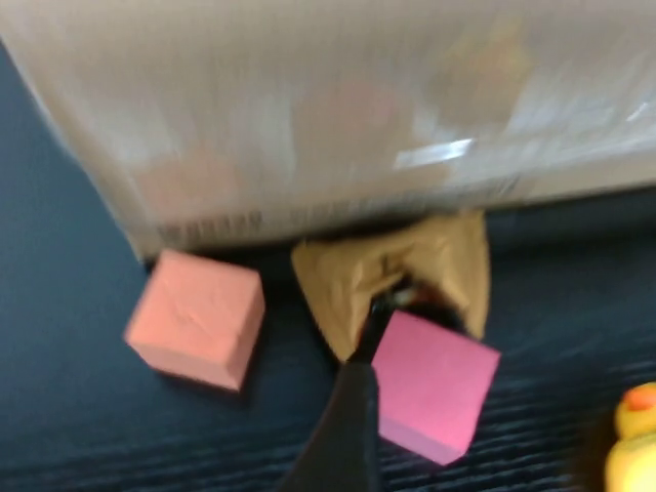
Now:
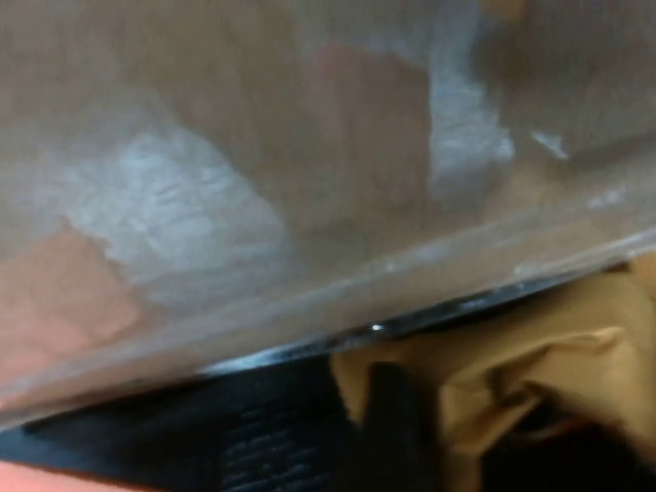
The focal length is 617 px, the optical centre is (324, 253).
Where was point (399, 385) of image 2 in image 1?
on the gripper
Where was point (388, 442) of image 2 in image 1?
on the gripper
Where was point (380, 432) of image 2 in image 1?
on the gripper
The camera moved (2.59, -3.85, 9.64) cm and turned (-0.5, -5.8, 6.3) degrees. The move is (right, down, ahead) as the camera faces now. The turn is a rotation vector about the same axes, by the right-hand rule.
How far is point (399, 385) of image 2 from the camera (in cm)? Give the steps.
Match in image 1: it moves with the camera, so can't triangulate
Estimated depth ≈ 10.1 cm
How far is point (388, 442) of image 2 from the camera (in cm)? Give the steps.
Match in image 1: it moves with the camera, so can't triangulate
Estimated depth ≈ 8.3 cm
